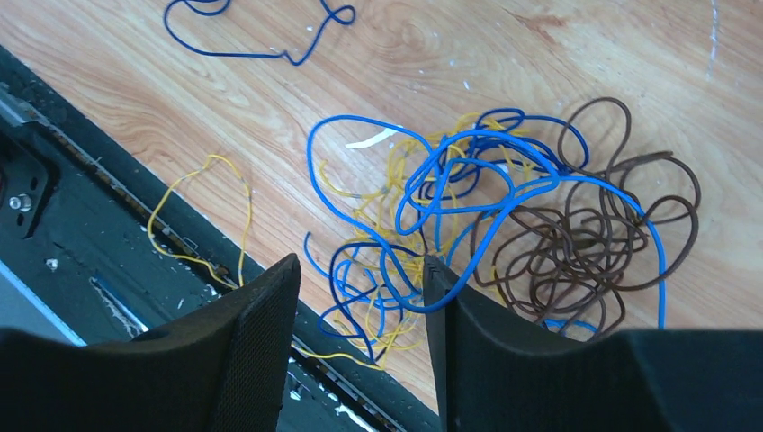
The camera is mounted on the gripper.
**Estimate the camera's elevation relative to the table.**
21.1cm.

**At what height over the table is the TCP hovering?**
7.4cm.

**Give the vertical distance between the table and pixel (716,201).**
0.0cm.

